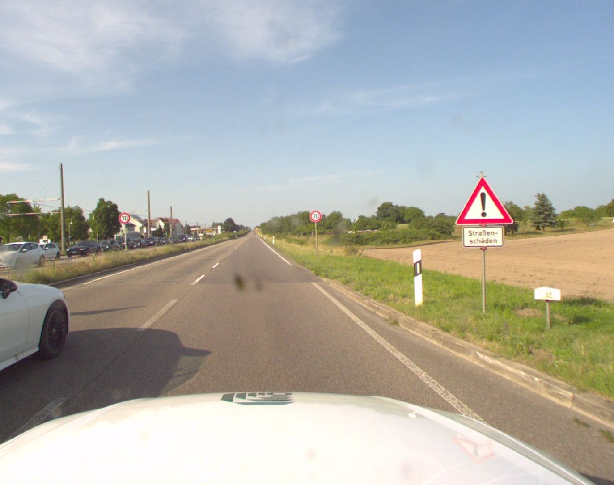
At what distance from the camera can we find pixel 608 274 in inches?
715

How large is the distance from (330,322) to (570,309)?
3.91m

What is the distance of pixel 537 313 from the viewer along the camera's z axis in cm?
736

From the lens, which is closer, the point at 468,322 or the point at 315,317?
the point at 468,322

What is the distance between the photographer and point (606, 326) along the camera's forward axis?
6.12 m

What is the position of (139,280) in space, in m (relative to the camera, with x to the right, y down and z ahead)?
(-5.77, 1.27, 14.22)

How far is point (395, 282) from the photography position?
11.8 meters

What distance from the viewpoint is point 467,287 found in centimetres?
1123

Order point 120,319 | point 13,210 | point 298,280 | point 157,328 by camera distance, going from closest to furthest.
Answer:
point 157,328 < point 120,319 < point 298,280 < point 13,210

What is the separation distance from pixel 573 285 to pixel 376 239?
47.7 metres

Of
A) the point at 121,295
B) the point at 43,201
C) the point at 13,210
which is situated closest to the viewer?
the point at 121,295

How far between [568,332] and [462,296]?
11.2 feet

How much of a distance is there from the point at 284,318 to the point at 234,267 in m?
12.3

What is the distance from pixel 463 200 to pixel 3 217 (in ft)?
240

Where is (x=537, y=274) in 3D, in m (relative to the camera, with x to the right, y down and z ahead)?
(8.82, 1.19, 18.43)

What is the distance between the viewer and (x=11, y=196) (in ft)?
211

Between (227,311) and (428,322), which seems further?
(227,311)

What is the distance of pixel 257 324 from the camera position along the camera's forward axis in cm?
737

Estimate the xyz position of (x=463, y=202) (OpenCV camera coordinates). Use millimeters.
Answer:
(2477, -661, 7479)

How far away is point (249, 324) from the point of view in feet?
24.0

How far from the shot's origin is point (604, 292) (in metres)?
13.6

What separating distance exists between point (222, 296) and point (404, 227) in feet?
221

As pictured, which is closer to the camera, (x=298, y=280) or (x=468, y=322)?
(x=468, y=322)
